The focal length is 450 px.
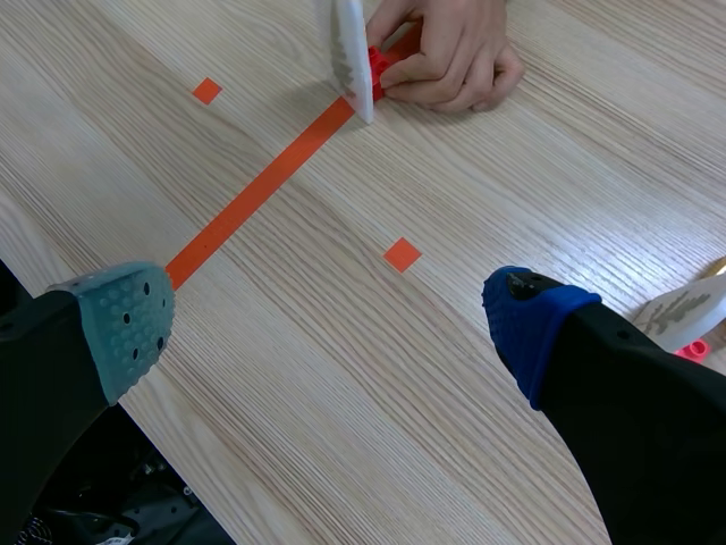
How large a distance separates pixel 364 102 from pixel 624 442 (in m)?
0.298

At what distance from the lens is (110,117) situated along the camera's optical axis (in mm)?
372

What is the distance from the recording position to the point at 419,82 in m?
0.324

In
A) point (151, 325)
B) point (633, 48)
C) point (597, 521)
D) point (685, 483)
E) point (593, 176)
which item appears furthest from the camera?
point (633, 48)

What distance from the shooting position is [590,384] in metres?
0.082

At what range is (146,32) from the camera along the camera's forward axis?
0.395 m

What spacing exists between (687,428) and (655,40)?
0.391m

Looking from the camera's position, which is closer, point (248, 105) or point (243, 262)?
point (243, 262)

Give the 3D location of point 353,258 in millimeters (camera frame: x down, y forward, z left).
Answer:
(-9, 318, 12)

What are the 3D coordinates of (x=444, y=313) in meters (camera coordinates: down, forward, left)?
(0.029, 0.301, -0.050)

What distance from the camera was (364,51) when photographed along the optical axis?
280 mm

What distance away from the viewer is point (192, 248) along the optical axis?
13.06 inches

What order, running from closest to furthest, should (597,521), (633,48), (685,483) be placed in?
(685,483) → (597,521) → (633,48)

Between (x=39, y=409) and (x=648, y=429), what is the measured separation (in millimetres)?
107

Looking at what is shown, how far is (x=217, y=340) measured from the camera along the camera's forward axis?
31.1 centimetres

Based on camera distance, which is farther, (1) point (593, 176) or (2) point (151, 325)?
(1) point (593, 176)

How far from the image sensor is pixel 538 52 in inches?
13.80

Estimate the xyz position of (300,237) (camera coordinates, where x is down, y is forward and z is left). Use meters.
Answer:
(-0.024, 0.326, 0.051)

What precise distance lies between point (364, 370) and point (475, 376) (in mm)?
73

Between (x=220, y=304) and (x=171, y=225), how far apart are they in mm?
77

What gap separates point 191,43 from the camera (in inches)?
15.21

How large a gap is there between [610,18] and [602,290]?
0.744 ft

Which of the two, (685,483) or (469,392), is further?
(469,392)
